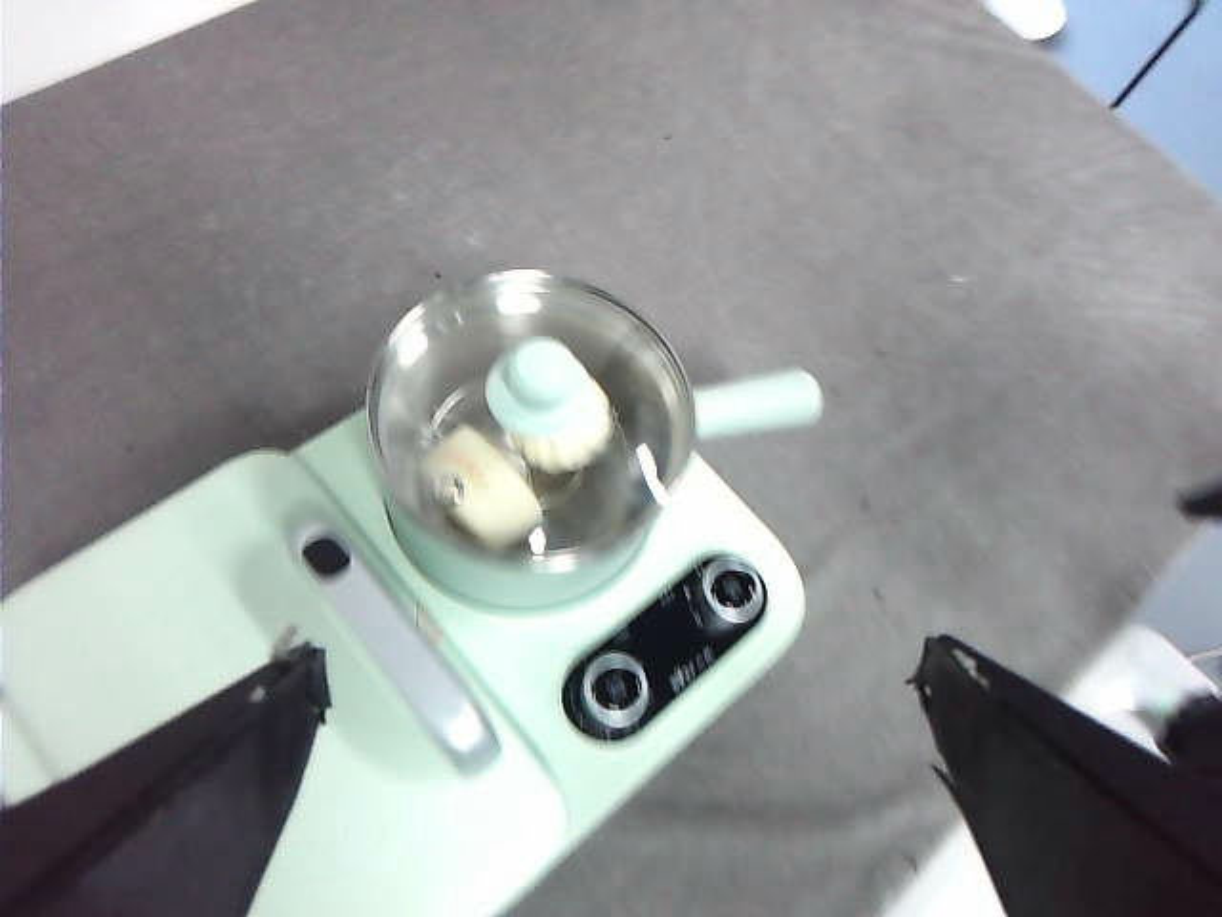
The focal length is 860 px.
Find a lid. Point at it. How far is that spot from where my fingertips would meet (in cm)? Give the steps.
Where the fingertips would meet: at (632, 667), depth ≈ 12.3 cm
Lid: at (531, 421), depth ≈ 38.9 cm
Ahead = object depth - fingertip depth = 38.9 - 12.3 = 26.6 cm
Right of the fingertips ≈ -4.3 cm
Down from the fingertips ≈ -4.7 cm
Distance = sqrt(ahead^2 + right^2 + down^2) = sqrt(26.6^2 + (-4.3)^2 + (-4.7)^2) = 27.4 cm
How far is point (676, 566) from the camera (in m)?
0.49
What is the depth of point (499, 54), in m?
0.71
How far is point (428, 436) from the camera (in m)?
0.42
